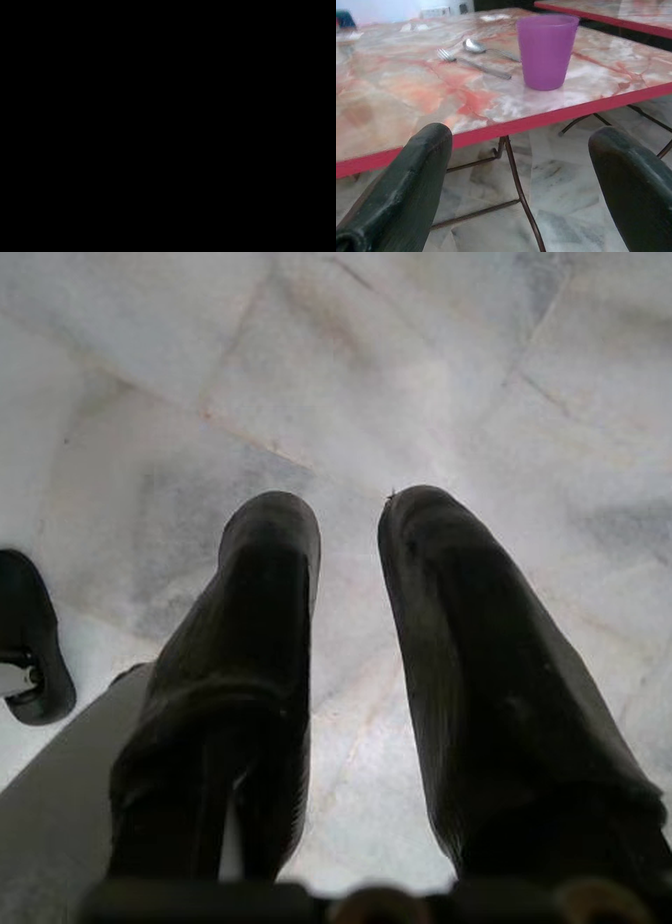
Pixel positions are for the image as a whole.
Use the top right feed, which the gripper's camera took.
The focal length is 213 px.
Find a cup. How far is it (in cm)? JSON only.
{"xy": [546, 51], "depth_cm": 24.0}
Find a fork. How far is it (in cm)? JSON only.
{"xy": [469, 61], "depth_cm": 38.8}
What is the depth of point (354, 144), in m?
0.21
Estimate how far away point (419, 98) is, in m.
0.28
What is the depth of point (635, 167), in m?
0.07
